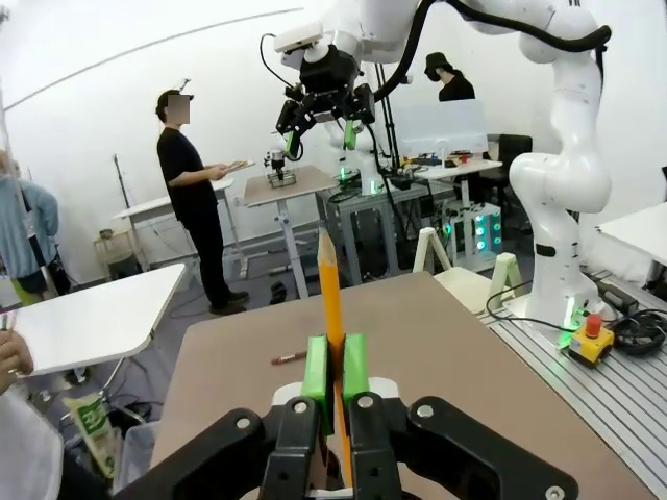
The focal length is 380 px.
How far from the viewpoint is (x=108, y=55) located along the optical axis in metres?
3.310

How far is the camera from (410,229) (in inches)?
119.96

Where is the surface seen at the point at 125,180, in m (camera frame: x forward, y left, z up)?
(3.807, 2.417, 0.899)

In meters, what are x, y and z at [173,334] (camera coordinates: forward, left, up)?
(2.787, 1.301, -0.605)

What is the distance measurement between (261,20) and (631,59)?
3626mm

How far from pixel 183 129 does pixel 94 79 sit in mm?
1322

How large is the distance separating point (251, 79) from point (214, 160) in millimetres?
1002

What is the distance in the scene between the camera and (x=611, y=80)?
1737 millimetres

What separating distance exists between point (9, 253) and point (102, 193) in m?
2.142

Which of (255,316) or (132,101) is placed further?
(132,101)

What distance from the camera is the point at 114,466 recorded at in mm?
1346

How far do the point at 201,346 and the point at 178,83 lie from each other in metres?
3.842

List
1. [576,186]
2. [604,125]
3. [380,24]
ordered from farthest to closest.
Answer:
[604,125]
[576,186]
[380,24]

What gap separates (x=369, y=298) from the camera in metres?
0.849

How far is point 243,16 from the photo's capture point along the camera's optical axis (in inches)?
138.64

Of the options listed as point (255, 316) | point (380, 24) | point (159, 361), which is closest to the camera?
point (380, 24)

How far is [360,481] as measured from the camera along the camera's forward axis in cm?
8.1

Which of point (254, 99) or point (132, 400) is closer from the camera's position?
point (132, 400)

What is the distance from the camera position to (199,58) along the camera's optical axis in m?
3.577

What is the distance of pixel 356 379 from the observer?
0.131m

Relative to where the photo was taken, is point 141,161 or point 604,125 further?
point 141,161

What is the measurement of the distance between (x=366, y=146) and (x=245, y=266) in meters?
2.005

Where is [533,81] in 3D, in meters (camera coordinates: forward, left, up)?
(2.970, -1.862, 1.681)
